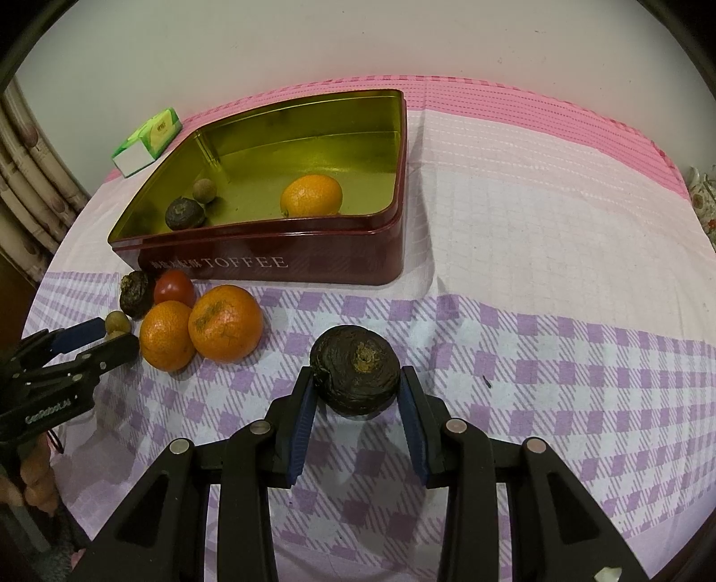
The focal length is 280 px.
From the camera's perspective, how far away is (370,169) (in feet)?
0.68

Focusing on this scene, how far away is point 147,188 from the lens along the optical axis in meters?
0.19

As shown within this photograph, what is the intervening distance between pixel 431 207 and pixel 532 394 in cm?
13.4

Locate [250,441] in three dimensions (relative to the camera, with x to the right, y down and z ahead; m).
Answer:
(-0.031, 0.041, 0.070)

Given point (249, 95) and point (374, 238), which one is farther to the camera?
point (249, 95)

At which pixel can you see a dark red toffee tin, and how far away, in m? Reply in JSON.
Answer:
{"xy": [278, 264], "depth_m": 0.150}

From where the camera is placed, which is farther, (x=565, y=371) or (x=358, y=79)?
(x=358, y=79)

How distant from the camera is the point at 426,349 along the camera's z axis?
0.13 meters

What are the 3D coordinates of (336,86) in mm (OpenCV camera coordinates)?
(-30, -342, 333)

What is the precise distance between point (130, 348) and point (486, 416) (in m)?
0.22

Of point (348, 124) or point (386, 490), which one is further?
point (348, 124)

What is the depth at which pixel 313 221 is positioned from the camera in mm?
117

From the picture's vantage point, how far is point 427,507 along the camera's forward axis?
0.310 feet

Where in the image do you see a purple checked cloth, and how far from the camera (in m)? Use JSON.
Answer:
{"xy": [559, 358], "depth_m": 0.117}

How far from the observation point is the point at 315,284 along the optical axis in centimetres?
16.2

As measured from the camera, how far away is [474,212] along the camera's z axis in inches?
6.72

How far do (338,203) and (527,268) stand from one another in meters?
0.12

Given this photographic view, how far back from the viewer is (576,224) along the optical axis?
6.13 inches

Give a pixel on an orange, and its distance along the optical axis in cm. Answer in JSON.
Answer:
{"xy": [312, 195], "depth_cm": 15.7}

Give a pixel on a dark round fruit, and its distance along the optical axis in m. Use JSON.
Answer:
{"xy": [355, 369], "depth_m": 0.110}

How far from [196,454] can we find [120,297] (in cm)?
17.7

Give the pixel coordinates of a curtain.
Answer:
(27, 188)
